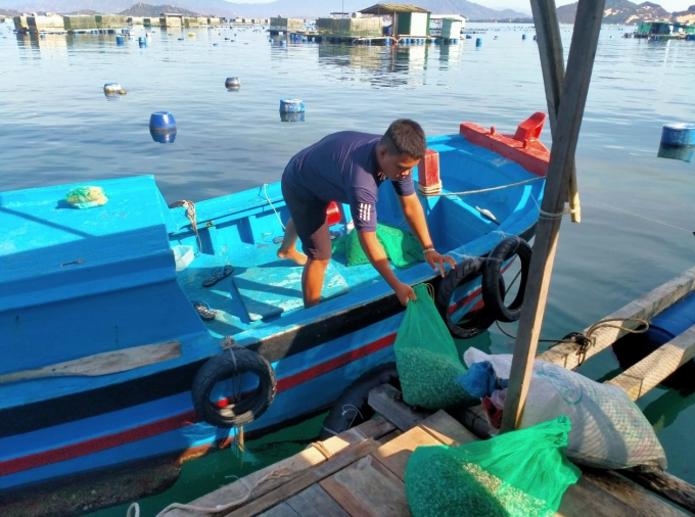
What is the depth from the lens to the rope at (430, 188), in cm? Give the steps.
Opposite edges: (416, 186), (442, 186)
True size across the line of sight ≈ 27.6 cm
Size in the image = 442 - 416 = 26 px
Focal length ≈ 510 px
Distance = focal length · true size / size in the image = 510 · 27.6 / 26 = 541.4 cm
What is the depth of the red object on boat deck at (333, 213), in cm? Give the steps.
Opposite edges: (332, 200), (336, 224)
True size across the line of sight ≈ 28.4 cm
Size in the image = √((336 - 332)² + (224 - 200)²) = 24 px
Distance = focal length · true size / size in the image = 510 · 28.4 / 24 = 603.5 cm
